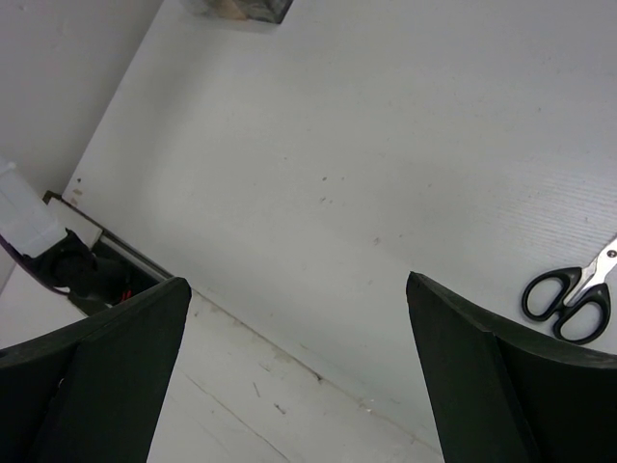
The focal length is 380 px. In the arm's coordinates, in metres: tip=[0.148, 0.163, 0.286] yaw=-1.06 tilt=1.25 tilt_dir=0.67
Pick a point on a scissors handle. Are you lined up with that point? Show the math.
Scissors handle: at (599, 294)
Spot straight below the gripper: (426, 334)
Gap right in the picture: about 0.148 m
Gap up in the picture: about 0.024 m
Picture right, in the arm's axes = (cos(yaw), sin(yaw)) = (cos(-1.06), sin(-1.06)) = (0.489, -0.872)
Picture up, in the arm's axes = (-sin(yaw), cos(yaw)) = (0.872, 0.489)
Move = gap right * picture right + gap up * picture up = 0.148 * (0.489, -0.872) + 0.024 * (0.872, 0.489) = (0.093, -0.117) m
Target = tip + move = (0.148, 0.163) + (0.093, -0.117) = (0.241, 0.046) m
Length of the move = sqrt(0.093^2 + (-0.117)^2) = 0.149 m
Lined up (within 0.02 m)? 0.149 >= 0.02, so no
